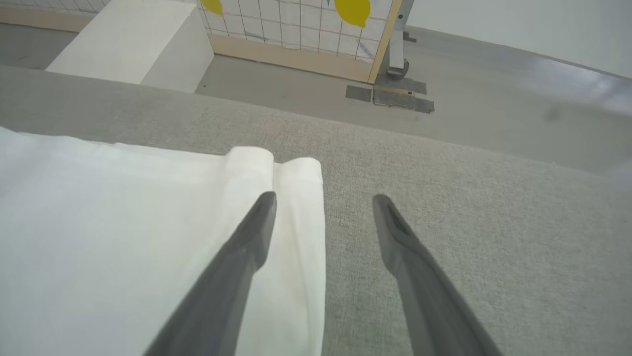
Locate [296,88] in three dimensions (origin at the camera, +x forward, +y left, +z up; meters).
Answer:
(0.673, 0.055, 0.248)

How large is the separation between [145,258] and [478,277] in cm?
18.6

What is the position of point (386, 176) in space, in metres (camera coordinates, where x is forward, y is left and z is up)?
(0.169, -0.049, 0.001)

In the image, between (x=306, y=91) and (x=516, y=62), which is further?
(x=516, y=62)

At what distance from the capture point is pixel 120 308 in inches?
4.58

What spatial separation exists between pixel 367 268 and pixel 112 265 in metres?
0.137

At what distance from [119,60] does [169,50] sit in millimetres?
102

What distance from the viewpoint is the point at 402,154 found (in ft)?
0.591

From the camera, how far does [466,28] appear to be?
2.173 feet

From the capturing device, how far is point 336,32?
0.573 metres

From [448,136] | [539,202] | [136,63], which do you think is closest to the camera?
[539,202]

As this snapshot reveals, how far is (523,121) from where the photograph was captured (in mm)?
691

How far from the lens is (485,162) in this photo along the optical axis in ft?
0.599

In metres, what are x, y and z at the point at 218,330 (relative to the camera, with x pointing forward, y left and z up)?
(0.058, 0.023, -0.036)

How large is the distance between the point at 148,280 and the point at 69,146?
0.111 metres

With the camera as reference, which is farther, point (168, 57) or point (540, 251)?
point (168, 57)

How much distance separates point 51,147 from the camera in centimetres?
15.2

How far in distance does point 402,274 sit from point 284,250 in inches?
2.82

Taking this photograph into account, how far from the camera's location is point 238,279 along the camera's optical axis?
0.228 ft

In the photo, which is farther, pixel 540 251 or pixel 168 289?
pixel 540 251

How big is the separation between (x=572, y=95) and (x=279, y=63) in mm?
939

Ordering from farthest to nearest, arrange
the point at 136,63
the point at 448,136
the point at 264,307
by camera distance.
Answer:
the point at 448,136 > the point at 136,63 > the point at 264,307

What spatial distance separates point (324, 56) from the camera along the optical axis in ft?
2.095
